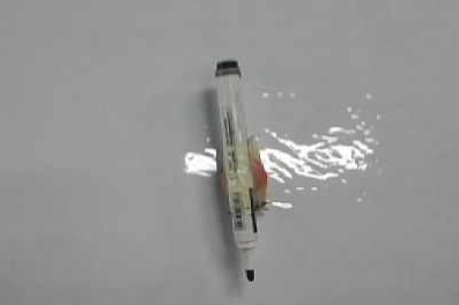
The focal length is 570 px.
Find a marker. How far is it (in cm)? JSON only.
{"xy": [235, 155], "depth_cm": 34.1}
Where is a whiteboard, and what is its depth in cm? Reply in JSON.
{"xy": [14, 121], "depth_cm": 35.7}
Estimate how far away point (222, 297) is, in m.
0.36
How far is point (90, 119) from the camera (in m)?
0.36
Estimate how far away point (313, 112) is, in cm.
36.8
